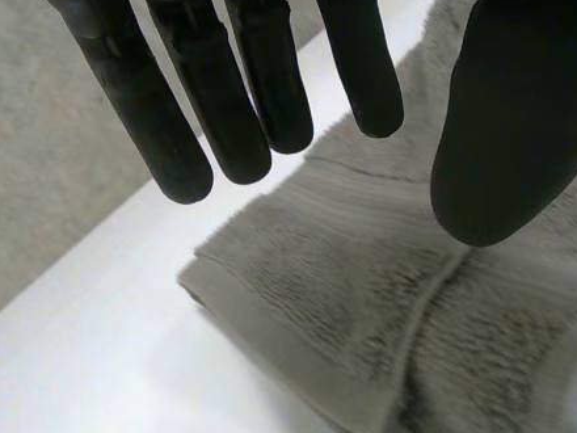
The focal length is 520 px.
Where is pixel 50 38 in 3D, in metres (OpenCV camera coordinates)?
(-0.244, -0.183, 0.547)

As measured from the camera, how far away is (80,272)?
1.707 ft

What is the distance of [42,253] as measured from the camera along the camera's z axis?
59.5cm

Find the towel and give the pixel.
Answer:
(437,337)

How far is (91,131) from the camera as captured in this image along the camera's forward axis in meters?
0.58

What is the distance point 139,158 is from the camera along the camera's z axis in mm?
610

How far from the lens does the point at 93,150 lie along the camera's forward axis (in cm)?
58.9

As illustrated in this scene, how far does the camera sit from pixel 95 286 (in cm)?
46.3

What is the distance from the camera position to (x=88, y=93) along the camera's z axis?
57.3cm

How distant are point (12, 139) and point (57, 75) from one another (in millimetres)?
81

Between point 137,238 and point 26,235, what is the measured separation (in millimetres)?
172

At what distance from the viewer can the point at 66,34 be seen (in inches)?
21.73

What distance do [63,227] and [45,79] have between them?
0.529 ft

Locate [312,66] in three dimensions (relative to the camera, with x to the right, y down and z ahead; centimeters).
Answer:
(2.7, -16.5, 56.2)

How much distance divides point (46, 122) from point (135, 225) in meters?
0.16
